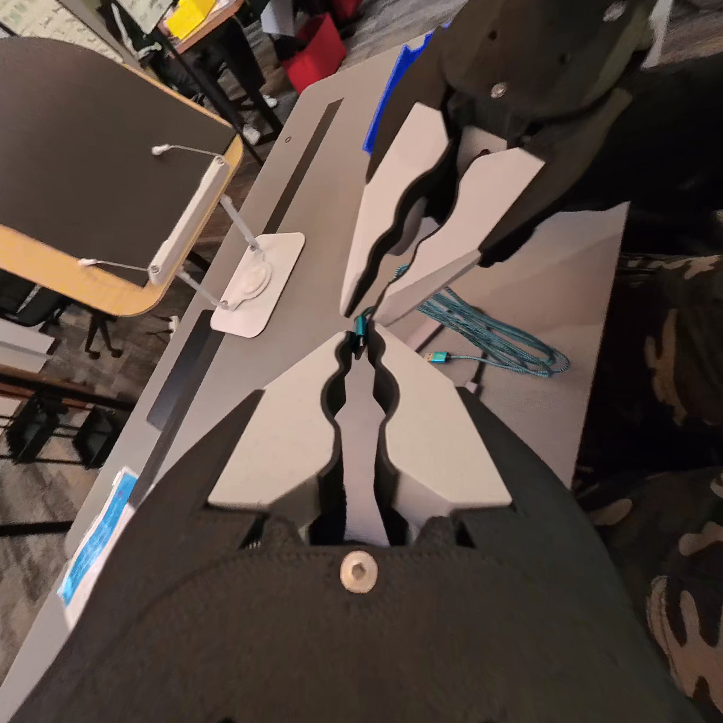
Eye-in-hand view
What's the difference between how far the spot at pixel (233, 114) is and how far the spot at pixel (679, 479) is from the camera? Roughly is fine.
The gap is 212cm.
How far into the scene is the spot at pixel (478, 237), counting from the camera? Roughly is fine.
Looks like 13cm.
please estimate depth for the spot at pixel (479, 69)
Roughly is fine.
13cm.
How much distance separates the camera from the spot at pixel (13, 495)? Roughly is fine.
Depth: 232cm.
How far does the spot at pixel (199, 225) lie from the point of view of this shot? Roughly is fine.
45cm, roughly.
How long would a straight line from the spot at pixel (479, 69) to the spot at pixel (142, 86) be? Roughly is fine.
Estimated: 57cm.
